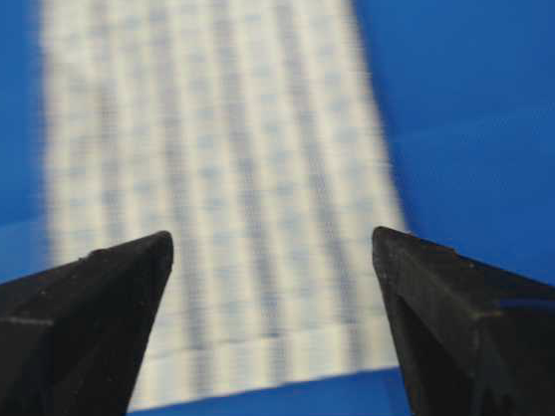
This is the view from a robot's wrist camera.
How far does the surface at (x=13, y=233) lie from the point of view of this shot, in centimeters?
25.3 centimeters
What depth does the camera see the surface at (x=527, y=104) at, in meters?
0.241 meters
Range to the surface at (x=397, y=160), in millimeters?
241 millimeters
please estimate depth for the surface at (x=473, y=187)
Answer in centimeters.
23.4 centimeters
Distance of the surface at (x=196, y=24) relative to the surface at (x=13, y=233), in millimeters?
112 millimeters
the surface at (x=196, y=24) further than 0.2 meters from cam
yep
